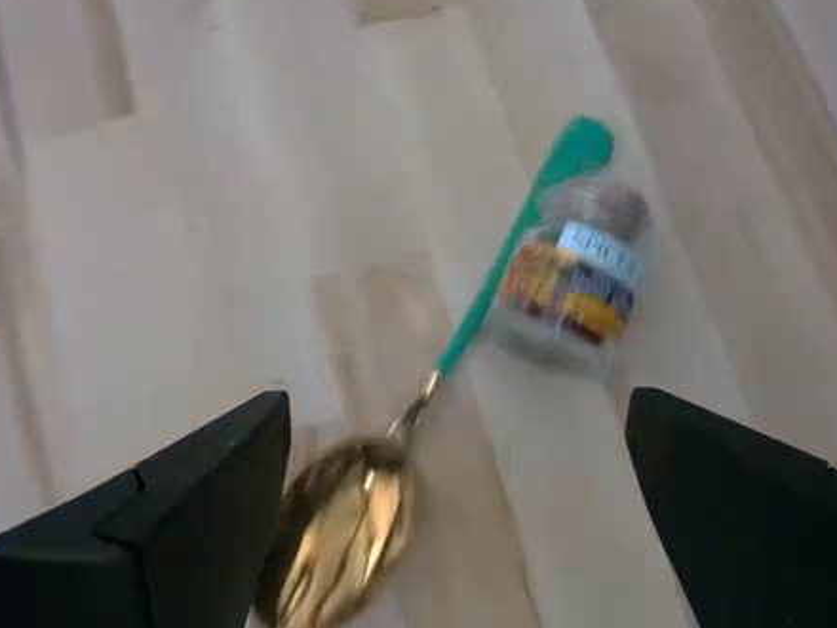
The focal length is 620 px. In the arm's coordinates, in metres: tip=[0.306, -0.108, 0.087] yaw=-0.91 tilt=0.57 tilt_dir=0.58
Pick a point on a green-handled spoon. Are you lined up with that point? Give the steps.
Green-handled spoon: at (455, 349)
Going straight down, the gripper lands at: (423, 428)
Offset right in the picture ≈ 0.012 m
Offset up in the picture ≈ 0.026 m
Picture right, in the arm's axes = (cos(yaw), sin(yaw)) = (cos(-0.91), sin(-0.91)) = (0.614, -0.790)
Picture up, in the arm's axes = (-sin(yaw), cos(yaw)) = (0.790, 0.614)
Move = offset right × picture right + offset up × picture up = 0.012 × (0.614, -0.790) + 0.026 × (0.790, 0.614) = (0.028, 0.006) m
Goal = tip + move = (0.306, -0.108) + (0.028, 0.006) = (0.334, -0.102) m
Distance to move = √(0.028² + 0.006²) = 0.029 m
Lined up (within 0.02 m)? 0.029 ≥ 0.02, so no
